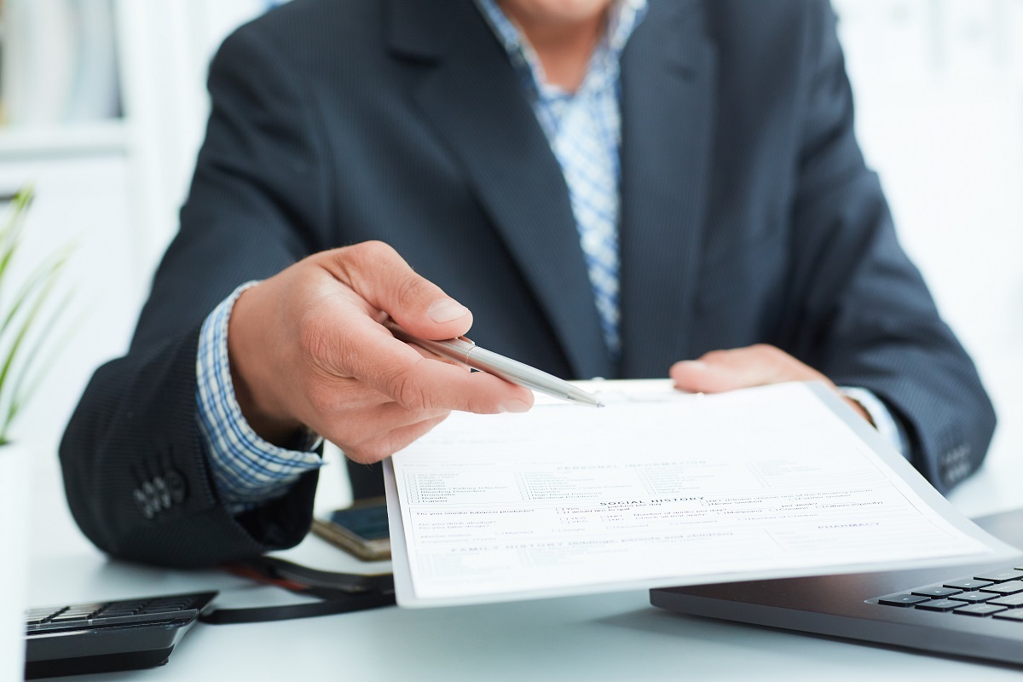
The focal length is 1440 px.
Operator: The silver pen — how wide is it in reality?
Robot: 0.8cm
